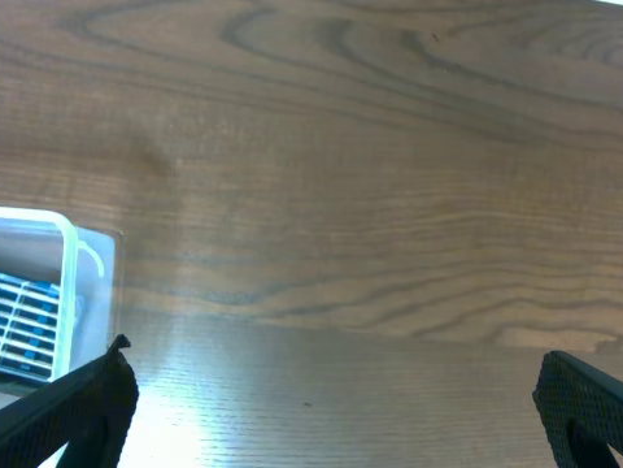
Depth estimate for the spot at x=52, y=169, please. [inches] Digits only. -> 14.8
how far between the spot at x=445, y=446 and the spot at x=292, y=276
[inches] Digits only. -> 8.2
At what distance from the camera does the spot at x=445, y=446 appear, in inches? Digits only. -> 14.8
7 inches: is the spot at x=384, y=173 farther than that from the camera? Yes or no? -> yes
What depth does the camera see the spot at x=190, y=294 at, in inches? Digits only. -> 14.7
If I drew a straight line from the spot at x=384, y=173 to the spot at x=199, y=109, how long would it be, in inches? Digits only. -> 7.0
Distance of the spot at x=292, y=276 from the lens, in inches? Digits only. -> 14.9
